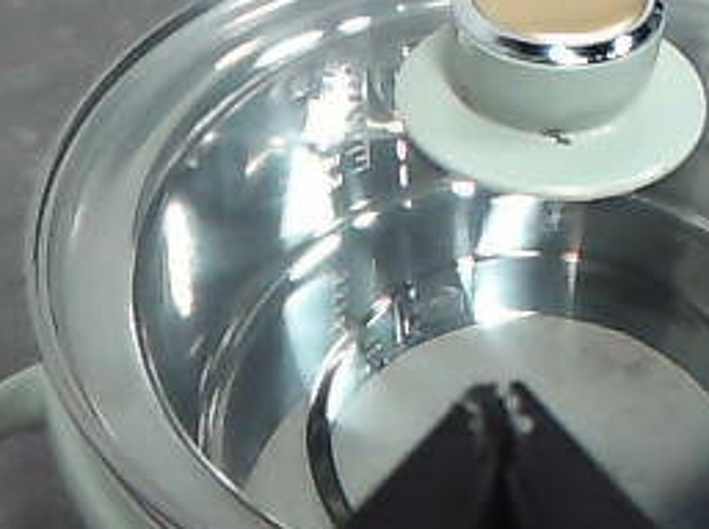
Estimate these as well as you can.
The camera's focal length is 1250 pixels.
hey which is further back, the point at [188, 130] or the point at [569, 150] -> The point at [188, 130].
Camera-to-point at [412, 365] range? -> 37.1 centimetres.
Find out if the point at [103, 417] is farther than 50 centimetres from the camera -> No.
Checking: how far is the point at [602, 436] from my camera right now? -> 35.9 centimetres.
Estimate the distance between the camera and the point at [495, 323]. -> 37.5 centimetres.
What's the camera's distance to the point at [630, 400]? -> 36.4 centimetres.
